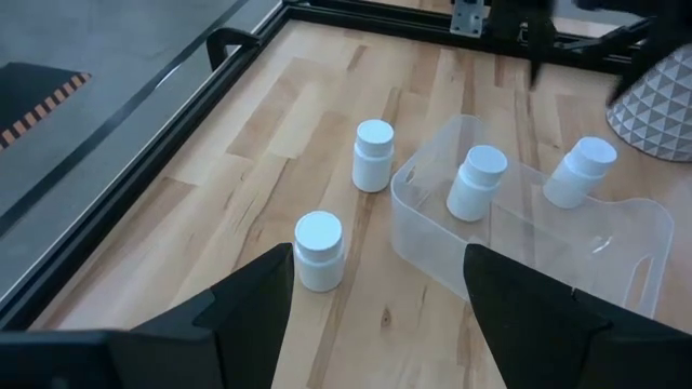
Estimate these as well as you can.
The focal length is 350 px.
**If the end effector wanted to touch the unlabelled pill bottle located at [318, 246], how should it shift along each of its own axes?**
34 mm left, then 70 mm down, then 142 mm forward

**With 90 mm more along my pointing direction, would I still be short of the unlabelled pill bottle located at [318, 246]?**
Yep

